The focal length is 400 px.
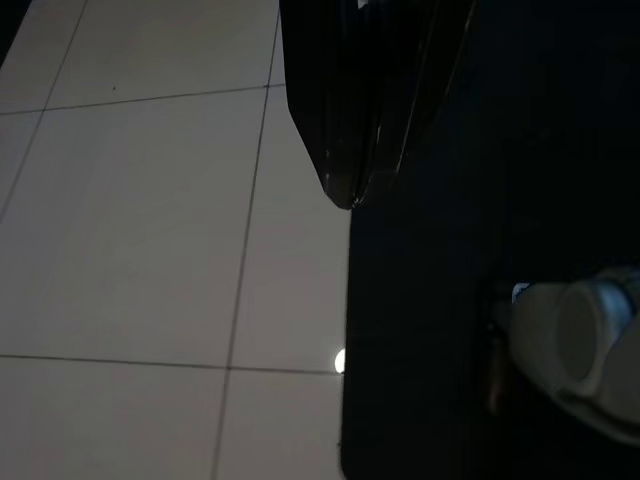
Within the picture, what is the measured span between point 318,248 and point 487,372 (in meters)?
0.31

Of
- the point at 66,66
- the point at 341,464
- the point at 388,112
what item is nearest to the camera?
the point at 388,112

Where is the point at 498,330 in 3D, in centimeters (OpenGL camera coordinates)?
(24.9, -11.7, -55.2)

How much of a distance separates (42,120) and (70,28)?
28.9 centimetres

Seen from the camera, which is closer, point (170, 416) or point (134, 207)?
point (170, 416)

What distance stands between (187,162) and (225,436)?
52.4 cm

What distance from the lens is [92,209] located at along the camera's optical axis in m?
0.82

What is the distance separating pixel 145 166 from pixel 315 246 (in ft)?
1.39

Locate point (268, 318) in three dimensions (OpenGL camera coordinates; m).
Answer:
(-0.083, -0.115, -0.638)

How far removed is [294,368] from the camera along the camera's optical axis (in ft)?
1.97

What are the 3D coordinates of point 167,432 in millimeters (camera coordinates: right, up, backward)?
(-232, -282, -598)

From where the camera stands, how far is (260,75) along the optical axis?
33.55 inches

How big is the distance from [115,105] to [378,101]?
3.262 feet

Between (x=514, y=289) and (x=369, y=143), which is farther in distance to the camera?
(x=514, y=289)

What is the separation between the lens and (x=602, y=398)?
26.8cm

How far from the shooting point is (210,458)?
57.2cm

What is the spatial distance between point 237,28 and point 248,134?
0.30m

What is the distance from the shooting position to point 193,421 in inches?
23.49

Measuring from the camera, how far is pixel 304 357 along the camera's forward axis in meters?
0.60

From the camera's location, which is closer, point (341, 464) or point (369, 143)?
point (369, 143)

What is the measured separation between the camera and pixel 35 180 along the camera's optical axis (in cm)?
86.1

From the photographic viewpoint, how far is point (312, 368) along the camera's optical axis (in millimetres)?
594

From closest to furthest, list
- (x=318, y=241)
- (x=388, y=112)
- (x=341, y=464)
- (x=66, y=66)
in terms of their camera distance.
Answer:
(x=388, y=112)
(x=341, y=464)
(x=318, y=241)
(x=66, y=66)
